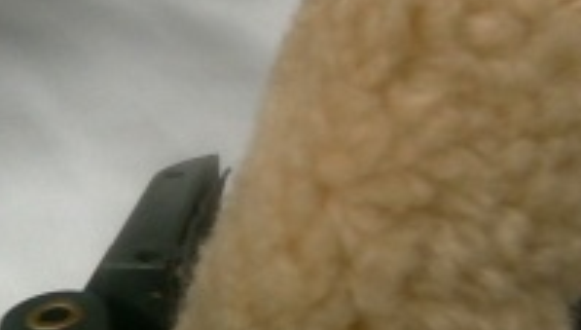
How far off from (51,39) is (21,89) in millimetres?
22

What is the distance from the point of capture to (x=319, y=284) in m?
0.06

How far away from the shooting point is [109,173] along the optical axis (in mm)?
192

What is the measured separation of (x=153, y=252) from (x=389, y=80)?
0.131 feet

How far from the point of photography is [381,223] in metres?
0.06

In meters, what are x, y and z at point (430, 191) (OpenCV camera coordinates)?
(0.012, 0.002, 0.055)

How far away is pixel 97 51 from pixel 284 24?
65 millimetres

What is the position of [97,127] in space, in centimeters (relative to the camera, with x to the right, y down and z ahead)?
(-6.1, -1.2, 20.1)

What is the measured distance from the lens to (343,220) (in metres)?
0.06

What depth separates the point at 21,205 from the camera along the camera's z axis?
18.9 cm

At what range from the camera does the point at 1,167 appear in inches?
7.72

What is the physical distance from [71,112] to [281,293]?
16.6cm

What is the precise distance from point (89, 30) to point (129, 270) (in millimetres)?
166

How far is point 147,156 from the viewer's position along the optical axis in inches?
7.64

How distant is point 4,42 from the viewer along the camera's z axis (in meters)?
0.22

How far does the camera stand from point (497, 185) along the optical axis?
2.15 inches

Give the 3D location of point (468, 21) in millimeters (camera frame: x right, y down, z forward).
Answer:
(15, -12, 55)

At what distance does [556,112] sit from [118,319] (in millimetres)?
52
